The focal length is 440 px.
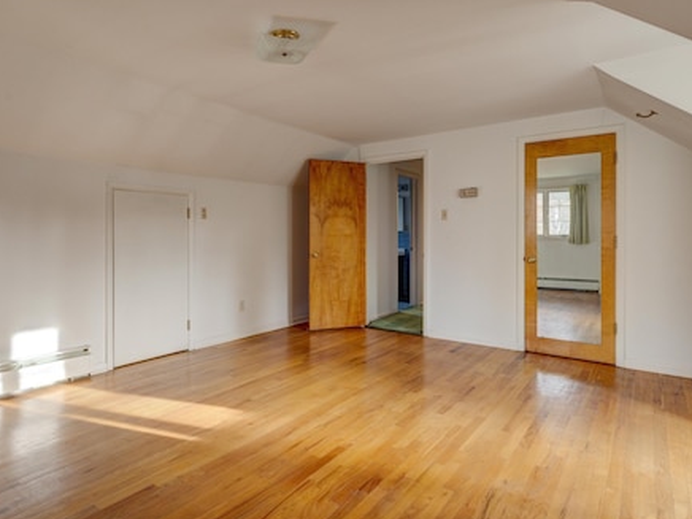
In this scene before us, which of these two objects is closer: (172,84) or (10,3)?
(10,3)

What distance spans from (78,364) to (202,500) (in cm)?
225

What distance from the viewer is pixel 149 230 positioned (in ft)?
13.6

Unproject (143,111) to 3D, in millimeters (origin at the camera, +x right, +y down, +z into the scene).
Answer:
(-1648, -1202, 3399)

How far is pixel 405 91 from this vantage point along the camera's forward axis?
3610mm

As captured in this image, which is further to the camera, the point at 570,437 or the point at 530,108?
the point at 530,108

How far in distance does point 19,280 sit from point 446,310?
4.21 m

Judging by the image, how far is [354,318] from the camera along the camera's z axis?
5828 mm

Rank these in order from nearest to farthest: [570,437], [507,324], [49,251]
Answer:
[570,437]
[49,251]
[507,324]

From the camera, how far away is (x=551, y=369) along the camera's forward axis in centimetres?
421

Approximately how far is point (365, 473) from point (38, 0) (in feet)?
9.26

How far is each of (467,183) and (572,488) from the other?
336 centimetres

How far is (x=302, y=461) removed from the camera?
94.2 inches

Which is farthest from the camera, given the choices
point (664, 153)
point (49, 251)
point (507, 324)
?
point (507, 324)

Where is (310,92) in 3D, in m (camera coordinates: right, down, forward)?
(-0.30, -1.36, 3.57)

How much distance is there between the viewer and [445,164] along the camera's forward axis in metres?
5.15

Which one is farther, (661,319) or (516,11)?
(661,319)

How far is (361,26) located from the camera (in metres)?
2.42

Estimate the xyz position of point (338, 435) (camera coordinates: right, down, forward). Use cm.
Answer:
(-6, 105, 272)

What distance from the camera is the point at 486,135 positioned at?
488 centimetres

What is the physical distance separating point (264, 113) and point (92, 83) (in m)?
1.59

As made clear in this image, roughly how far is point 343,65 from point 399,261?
471 centimetres

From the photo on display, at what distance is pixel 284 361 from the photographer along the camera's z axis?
14.1 feet
